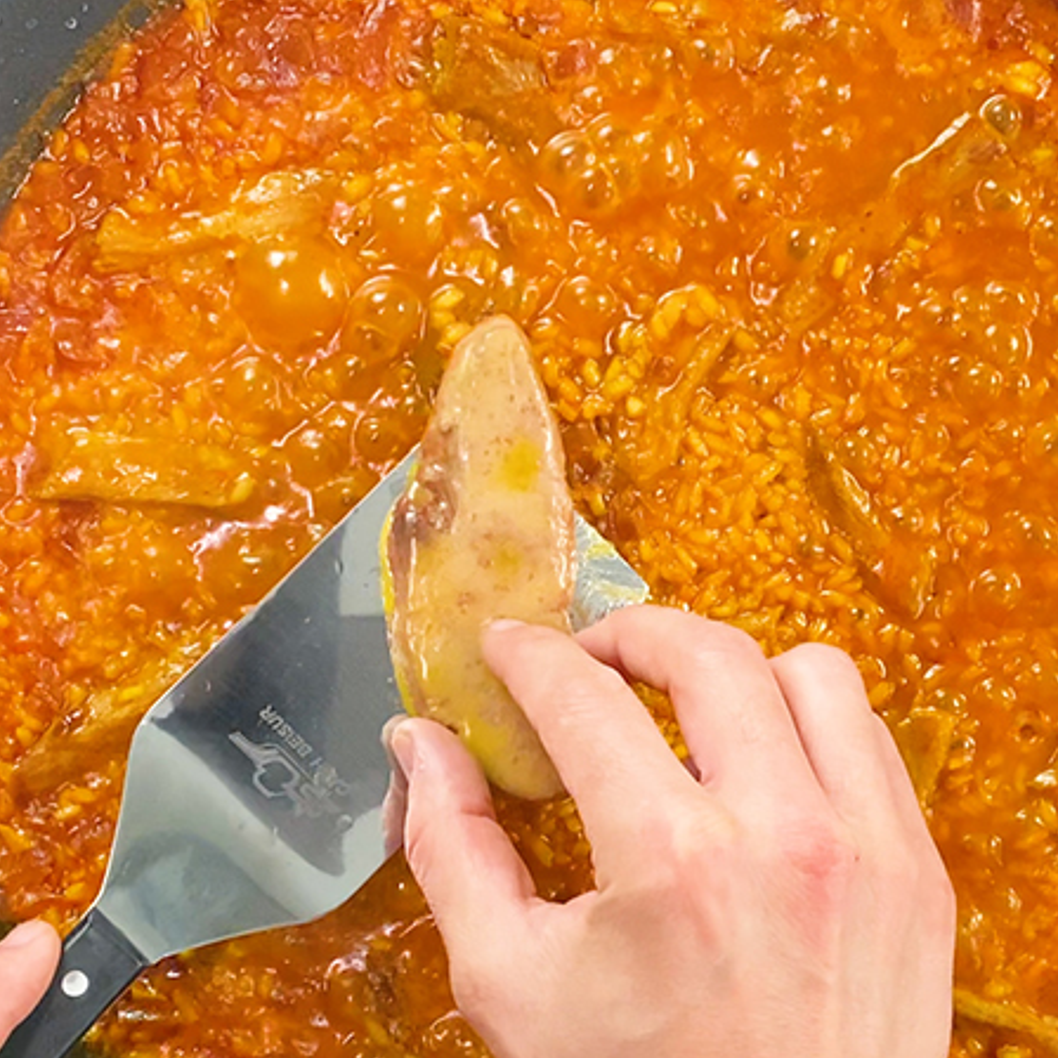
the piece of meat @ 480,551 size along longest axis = 10 cm
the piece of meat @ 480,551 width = 4 cm
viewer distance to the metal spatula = 46 cm
